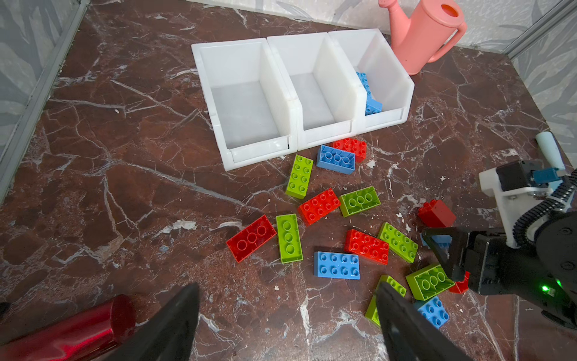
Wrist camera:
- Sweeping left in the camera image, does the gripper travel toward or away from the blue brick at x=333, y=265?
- away from
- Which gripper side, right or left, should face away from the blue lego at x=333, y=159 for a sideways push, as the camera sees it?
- left
